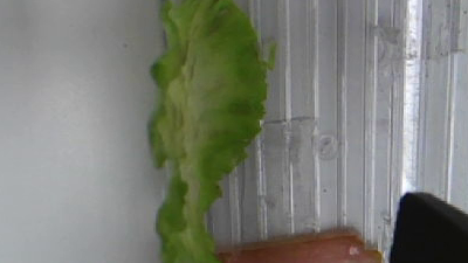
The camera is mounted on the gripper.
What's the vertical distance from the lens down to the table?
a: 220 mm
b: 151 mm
a
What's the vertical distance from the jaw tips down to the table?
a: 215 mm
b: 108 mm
b
